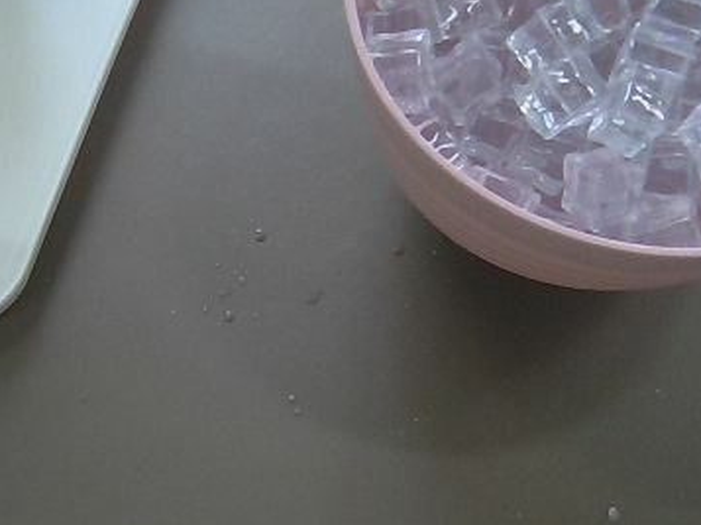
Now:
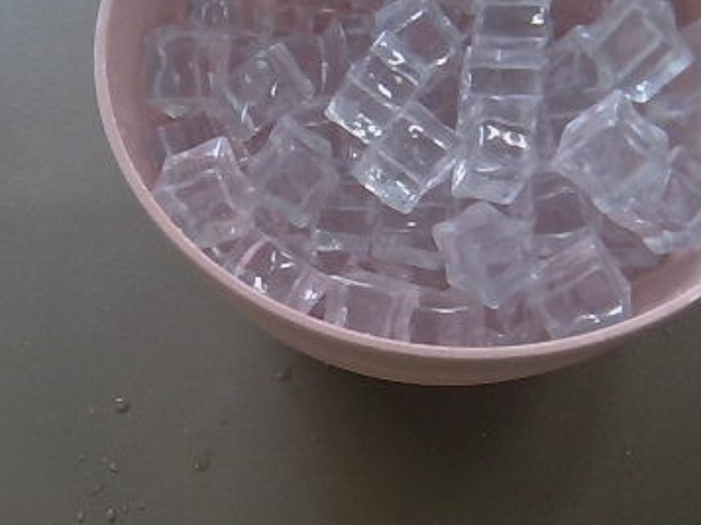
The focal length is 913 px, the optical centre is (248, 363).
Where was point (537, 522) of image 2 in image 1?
[569, 421]
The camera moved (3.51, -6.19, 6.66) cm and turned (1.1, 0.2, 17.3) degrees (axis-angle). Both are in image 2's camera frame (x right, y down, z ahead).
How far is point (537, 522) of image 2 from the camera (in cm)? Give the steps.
In image 1: (569, 421)
Lens distortion: small
Corrected for the turn = (569, 421) rotated by (-1.1, -0.2, -17.3) degrees = (571, 341)
Disparity in y = 341 − 522 = -181 px
Pixels from centre = 341 − 363 = -22 px
Depth = (focal length × move down − pixels from centre × move ahead) / disparity = (913 × (-6.19) − (-22) × 6.66) / (-181) = (-5651.47 − (-146.52)) / (-181) = -5504.95 / (-181) = 30.4 cm
